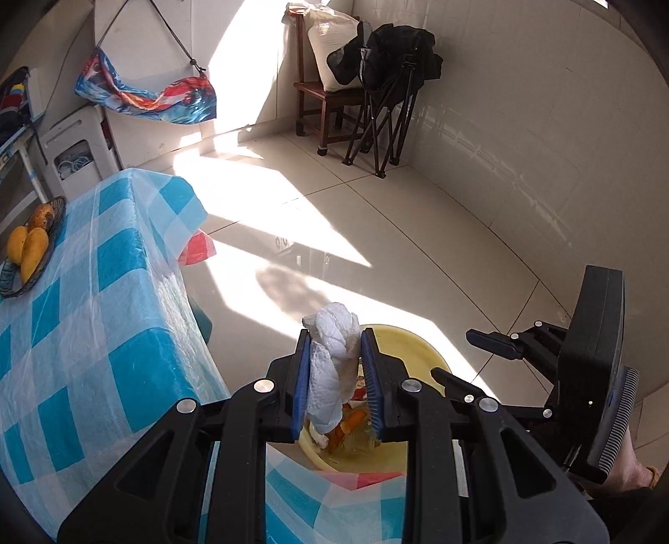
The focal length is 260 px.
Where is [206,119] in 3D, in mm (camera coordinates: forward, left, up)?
(849, 529, 638)

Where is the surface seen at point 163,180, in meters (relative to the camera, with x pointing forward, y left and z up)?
(0.310, 0.255, 0.137)

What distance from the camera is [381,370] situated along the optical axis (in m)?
0.087

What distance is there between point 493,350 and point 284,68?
4.237 ft

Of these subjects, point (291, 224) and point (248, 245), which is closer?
point (248, 245)

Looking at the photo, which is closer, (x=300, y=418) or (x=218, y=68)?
(x=300, y=418)

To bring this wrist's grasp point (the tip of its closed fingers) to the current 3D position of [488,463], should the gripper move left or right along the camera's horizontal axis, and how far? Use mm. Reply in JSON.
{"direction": "right", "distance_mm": 39}

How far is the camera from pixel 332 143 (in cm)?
115.5

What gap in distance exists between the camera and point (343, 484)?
19.3 cm

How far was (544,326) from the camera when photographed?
16.1 centimetres

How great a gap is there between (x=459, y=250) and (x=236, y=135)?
1.101 m

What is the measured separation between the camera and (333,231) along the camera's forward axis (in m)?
0.786

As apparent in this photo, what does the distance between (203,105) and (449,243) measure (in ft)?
3.579

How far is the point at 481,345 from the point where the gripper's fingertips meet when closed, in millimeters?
144

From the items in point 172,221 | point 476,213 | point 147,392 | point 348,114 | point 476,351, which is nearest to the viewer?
point 147,392

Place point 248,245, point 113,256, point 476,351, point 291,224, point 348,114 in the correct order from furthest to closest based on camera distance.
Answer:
point 348,114 > point 291,224 > point 248,245 > point 476,351 > point 113,256

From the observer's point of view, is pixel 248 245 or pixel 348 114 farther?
pixel 348 114

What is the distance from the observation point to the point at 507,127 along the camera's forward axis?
0.644m

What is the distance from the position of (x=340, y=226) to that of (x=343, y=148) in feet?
1.821

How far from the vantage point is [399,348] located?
1.163ft

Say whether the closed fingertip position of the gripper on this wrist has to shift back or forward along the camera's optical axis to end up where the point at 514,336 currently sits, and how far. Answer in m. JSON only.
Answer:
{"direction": "forward", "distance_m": 0.039}

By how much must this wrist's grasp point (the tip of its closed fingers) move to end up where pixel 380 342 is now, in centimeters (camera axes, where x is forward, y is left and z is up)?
(23.0, -6.9, -6.8)

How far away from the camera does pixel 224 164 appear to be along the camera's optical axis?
97.4 cm

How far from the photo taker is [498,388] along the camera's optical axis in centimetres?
52.4

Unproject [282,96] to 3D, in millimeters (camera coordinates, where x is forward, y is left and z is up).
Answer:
(1026, 245, 850)

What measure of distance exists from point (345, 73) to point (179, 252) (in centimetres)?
83.3

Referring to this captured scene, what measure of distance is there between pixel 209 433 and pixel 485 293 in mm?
826
